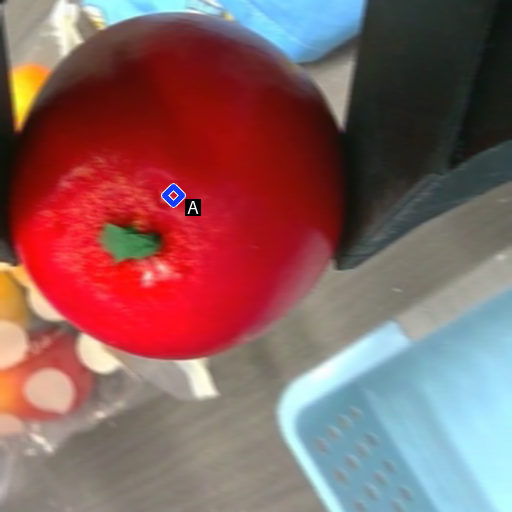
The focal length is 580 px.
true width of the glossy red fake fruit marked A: 6.7 centimeters
